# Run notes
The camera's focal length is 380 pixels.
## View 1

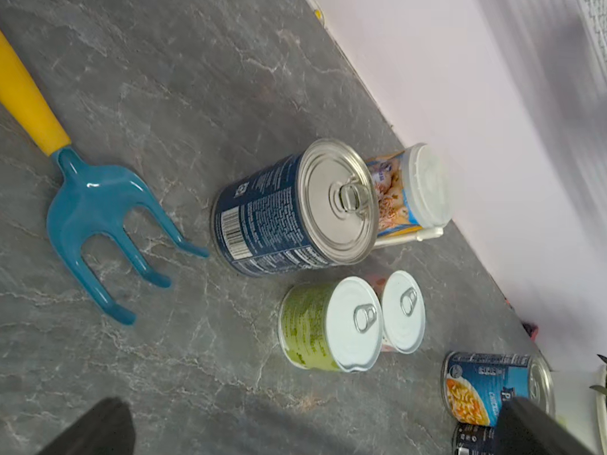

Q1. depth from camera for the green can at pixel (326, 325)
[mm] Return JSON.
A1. {"estimate_mm": 313}

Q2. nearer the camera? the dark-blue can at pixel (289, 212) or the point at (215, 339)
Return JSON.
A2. {"estimate": "dark-blue can at pixel (289, 212)"}

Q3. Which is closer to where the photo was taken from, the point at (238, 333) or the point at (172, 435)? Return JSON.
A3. {"estimate": "point at (172, 435)"}

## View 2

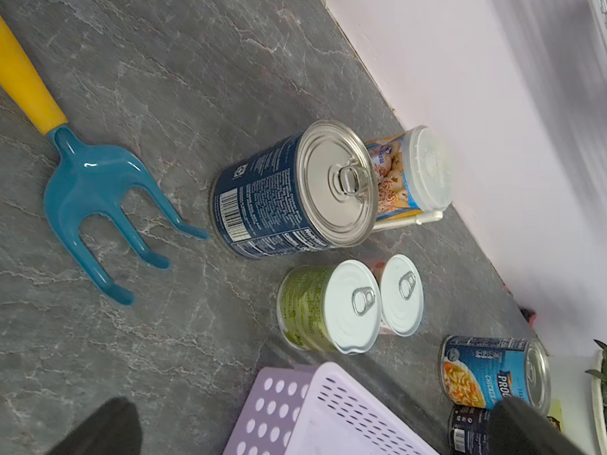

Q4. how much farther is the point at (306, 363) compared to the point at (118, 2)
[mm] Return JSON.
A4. {"estimate_mm": 87}

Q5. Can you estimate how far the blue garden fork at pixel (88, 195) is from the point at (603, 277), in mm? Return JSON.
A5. {"estimate_mm": 795}

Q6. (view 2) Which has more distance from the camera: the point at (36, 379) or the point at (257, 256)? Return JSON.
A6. {"estimate": "point at (257, 256)"}

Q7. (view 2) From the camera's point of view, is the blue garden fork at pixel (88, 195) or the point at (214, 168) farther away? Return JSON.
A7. {"estimate": "point at (214, 168)"}

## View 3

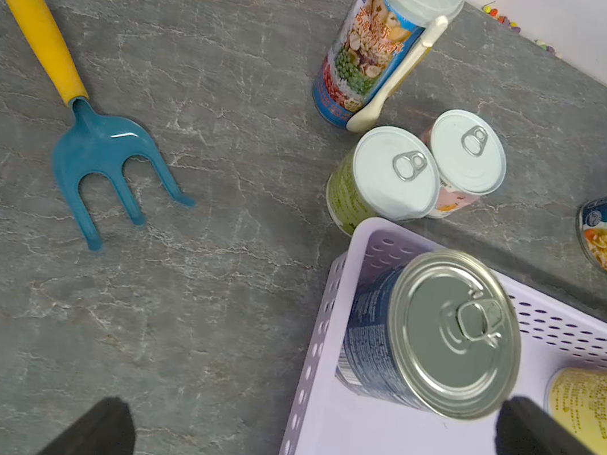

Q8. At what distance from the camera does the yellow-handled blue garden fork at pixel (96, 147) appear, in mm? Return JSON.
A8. {"estimate_mm": 286}

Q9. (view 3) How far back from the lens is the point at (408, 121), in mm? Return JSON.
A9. {"estimate_mm": 392}

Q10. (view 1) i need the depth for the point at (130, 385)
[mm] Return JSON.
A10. {"estimate_mm": 264}

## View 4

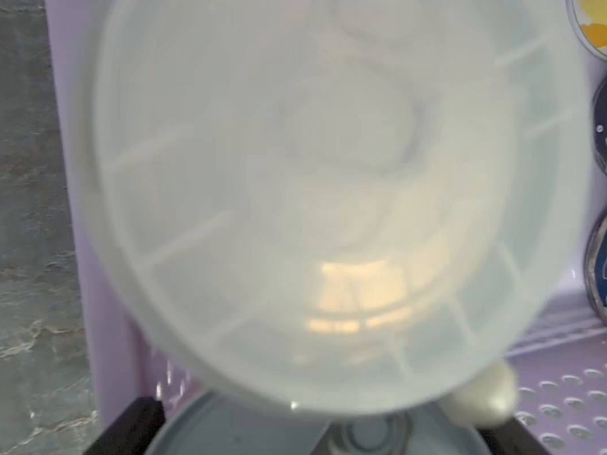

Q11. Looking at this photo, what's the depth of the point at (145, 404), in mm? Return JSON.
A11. {"estimate_mm": 96}

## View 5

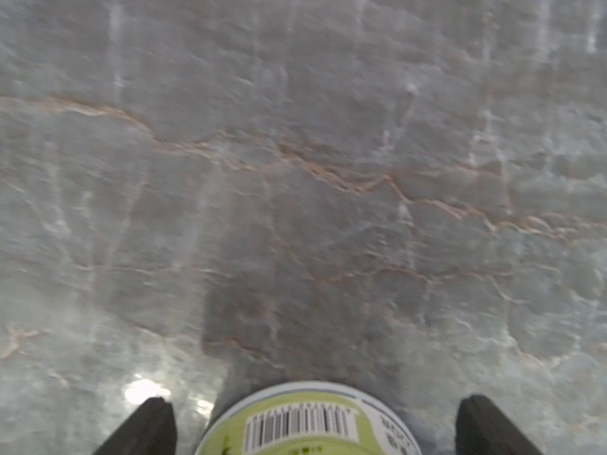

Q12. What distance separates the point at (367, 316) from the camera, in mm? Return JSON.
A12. {"estimate_mm": 114}

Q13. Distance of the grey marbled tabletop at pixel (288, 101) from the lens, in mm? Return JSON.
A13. {"estimate_mm": 101}

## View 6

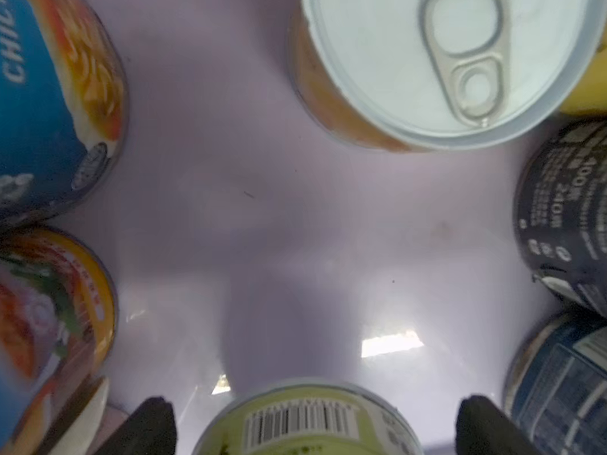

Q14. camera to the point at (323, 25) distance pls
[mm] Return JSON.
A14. {"estimate_mm": 82}

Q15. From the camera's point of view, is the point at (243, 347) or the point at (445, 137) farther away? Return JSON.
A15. {"estimate": "point at (243, 347)"}

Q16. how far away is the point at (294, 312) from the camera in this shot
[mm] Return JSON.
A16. {"estimate_mm": 159}

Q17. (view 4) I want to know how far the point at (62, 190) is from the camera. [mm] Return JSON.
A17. {"estimate_mm": 168}

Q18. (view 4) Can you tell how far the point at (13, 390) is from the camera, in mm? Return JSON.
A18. {"estimate_mm": 172}

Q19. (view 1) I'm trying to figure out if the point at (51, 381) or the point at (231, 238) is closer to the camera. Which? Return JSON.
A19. {"estimate": "point at (51, 381)"}

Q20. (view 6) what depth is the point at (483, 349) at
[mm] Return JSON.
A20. {"estimate_mm": 171}

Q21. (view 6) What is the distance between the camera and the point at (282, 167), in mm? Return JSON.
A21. {"estimate_mm": 148}

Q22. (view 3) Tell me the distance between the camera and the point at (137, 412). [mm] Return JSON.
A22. {"estimate_mm": 262}

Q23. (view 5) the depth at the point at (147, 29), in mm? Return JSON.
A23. {"estimate_mm": 97}

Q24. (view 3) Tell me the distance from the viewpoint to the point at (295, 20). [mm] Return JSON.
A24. {"estimate_mm": 382}

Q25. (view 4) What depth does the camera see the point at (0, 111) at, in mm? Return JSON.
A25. {"estimate_mm": 159}

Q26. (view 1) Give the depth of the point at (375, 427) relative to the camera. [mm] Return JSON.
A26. {"estimate_mm": 424}

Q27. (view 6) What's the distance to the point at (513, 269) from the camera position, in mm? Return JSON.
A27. {"estimate_mm": 165}

